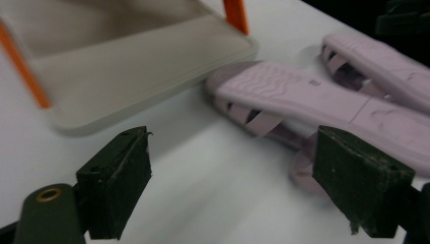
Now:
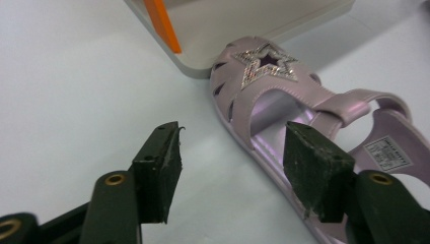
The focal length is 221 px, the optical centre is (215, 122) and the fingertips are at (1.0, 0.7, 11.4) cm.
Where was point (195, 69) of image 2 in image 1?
[70, 126]
